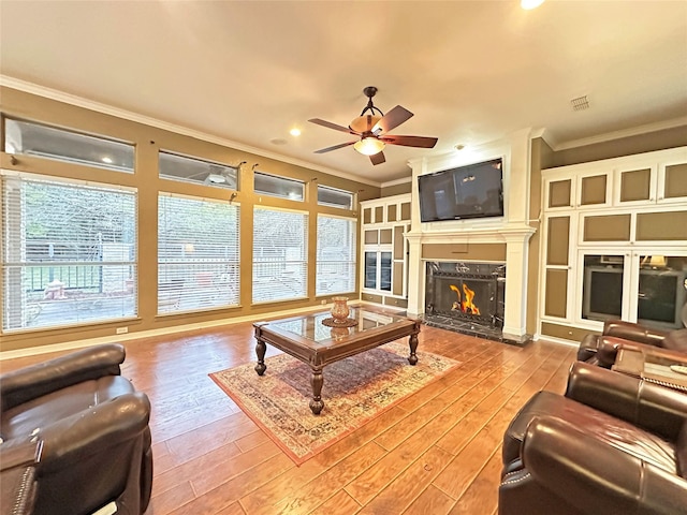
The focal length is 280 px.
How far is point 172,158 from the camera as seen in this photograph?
14.0 ft

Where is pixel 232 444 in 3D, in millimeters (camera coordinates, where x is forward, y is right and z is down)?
(1841, -727, 1225)

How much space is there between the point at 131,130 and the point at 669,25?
18.4 ft

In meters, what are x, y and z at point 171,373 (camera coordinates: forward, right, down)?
(2.85, -1.74, 1.18)

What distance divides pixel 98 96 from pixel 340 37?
10.1 ft

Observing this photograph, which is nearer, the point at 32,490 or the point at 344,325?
the point at 32,490

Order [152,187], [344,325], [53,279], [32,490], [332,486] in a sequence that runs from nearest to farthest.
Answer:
[32,490] < [332,486] < [344,325] < [53,279] < [152,187]

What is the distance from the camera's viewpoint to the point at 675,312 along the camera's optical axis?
10.7 ft

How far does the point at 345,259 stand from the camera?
6.65m

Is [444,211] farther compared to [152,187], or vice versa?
[444,211]

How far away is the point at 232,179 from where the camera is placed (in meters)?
4.82

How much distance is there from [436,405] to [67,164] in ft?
15.9

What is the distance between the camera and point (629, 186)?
138 inches

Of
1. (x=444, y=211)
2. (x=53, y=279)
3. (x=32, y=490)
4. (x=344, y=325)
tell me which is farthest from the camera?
(x=444, y=211)

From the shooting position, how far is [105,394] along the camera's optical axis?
4.75ft

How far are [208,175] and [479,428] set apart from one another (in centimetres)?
482

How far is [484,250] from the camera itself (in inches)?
178

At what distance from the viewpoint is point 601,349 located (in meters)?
2.04

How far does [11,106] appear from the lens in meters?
3.10

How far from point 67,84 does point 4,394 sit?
3.46m

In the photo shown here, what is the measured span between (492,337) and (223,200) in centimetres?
469

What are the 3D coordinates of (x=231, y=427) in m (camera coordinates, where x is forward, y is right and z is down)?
(2.02, -0.80, 1.22)
